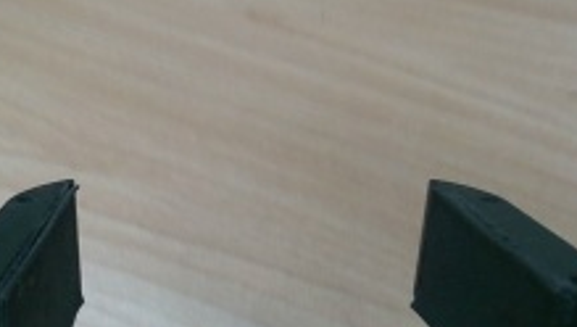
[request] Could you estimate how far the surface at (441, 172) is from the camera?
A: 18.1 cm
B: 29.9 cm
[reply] A
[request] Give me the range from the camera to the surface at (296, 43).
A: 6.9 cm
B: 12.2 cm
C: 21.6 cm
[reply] C
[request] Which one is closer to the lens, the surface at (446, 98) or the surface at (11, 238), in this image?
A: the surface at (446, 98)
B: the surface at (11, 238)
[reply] B
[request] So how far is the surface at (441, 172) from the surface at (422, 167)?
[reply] 0.5 cm.
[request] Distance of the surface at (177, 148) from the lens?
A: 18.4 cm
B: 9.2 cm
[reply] A
